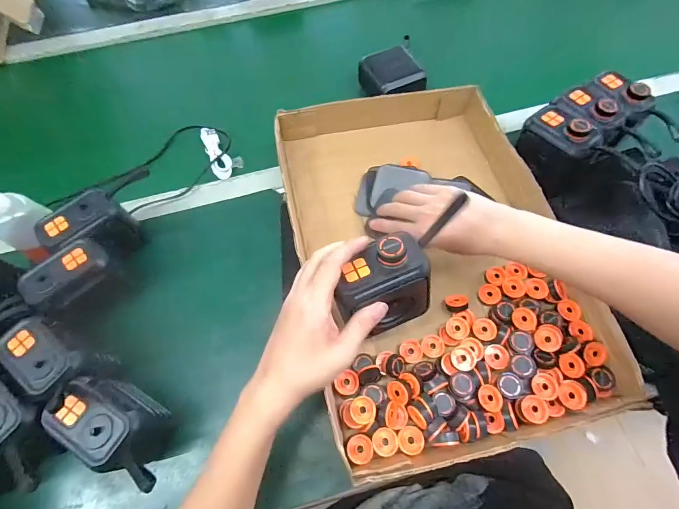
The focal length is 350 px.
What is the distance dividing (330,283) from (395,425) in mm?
188

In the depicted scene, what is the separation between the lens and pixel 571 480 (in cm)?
48.2

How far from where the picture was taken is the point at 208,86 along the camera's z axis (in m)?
0.851

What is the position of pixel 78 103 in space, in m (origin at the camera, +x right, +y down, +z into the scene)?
(-0.602, -0.349, 0.811)

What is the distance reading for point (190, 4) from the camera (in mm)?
775

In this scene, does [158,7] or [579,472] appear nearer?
[579,472]

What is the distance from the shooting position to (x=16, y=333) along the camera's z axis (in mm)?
351

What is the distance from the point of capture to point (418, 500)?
16.75 inches

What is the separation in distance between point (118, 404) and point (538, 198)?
0.520 metres

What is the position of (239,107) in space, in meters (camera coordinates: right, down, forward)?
(-0.248, -0.364, 0.873)

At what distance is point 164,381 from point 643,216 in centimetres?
58.8

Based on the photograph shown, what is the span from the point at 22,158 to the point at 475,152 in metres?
1.000

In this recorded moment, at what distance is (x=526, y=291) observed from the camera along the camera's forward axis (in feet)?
1.388

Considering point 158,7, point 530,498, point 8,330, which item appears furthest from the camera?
point 158,7

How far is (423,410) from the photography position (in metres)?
0.359

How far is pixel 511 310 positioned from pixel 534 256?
88mm

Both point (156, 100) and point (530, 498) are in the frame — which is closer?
point (530, 498)

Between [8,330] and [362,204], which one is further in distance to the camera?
[362,204]

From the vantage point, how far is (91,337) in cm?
36.5

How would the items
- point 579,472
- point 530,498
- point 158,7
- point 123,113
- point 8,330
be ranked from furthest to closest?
point 123,113 > point 158,7 > point 579,472 > point 530,498 > point 8,330

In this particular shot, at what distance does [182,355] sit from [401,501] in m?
0.319

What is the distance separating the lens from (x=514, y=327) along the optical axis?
0.397m

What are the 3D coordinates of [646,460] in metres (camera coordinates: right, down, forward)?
(0.354, 0.237, 0.405)
